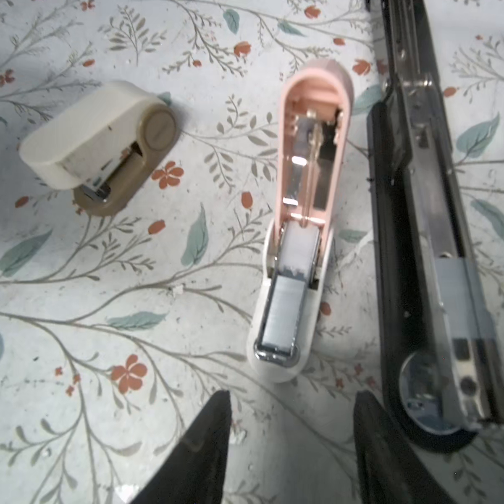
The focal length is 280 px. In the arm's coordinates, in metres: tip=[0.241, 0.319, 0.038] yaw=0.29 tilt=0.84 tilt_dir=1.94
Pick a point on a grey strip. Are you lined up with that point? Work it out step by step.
Grey strip: pixel (463, 296)
Spot straight below the gripper: (295, 397)
Error right in the picture: about 0.059 m
Error up in the picture: about 0.031 m
Picture right, in the arm's axes = (cos(yaw), sin(yaw)) = (cos(0.29), sin(0.29)) = (0.958, 0.286)
Picture up, in the arm's axes = (-sin(yaw), cos(yaw)) = (-0.286, 0.958)
Move = error right * picture right + error up * picture up = 0.059 * (0.958, 0.286) + 0.031 * (-0.286, 0.958) = (0.048, 0.047) m
Goal = tip + move = (0.241, 0.319) + (0.048, 0.047) = (0.289, 0.366) m
Distance to move = sqrt(0.048^2 + 0.047^2) = 0.067 m
Lined up (within 0.02 m)? 0.067 >= 0.02, so no
